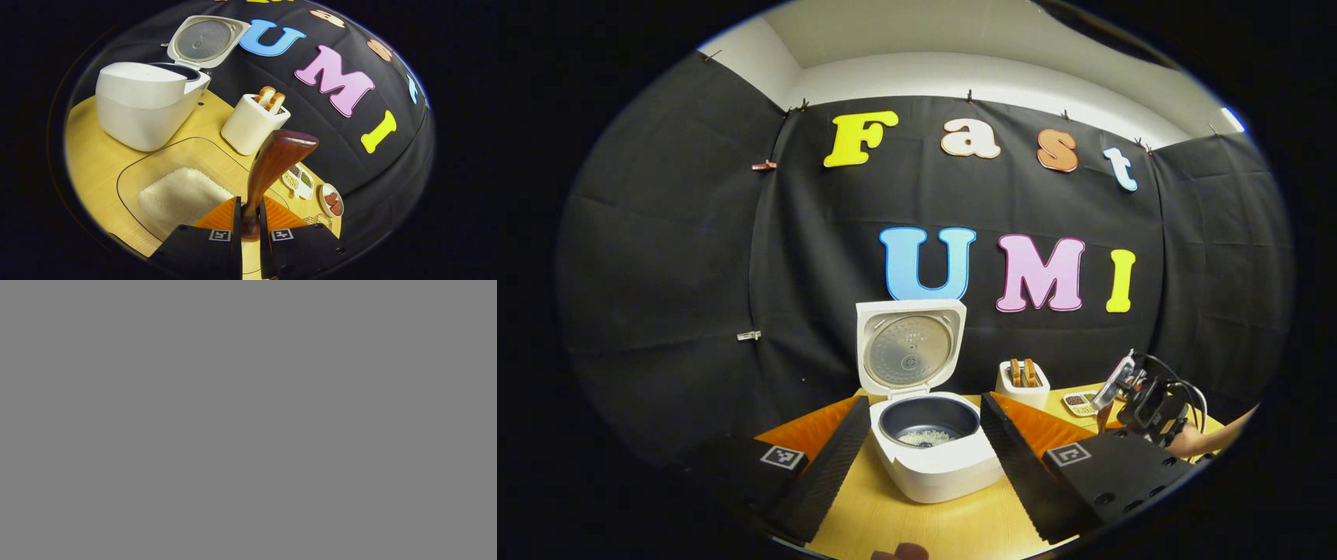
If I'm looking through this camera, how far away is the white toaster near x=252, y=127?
Looks like 31.4 cm.

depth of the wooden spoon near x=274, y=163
The depth is 7.8 cm.

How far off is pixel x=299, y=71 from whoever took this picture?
Estimated at 47.4 cm.

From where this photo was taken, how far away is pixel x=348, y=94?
That's 41.6 cm.

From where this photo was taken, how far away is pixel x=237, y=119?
Roughly 32.7 cm from the viewpoint.

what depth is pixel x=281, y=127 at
I'd say 63.7 cm.

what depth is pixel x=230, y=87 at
I'd estimate 63.0 cm.

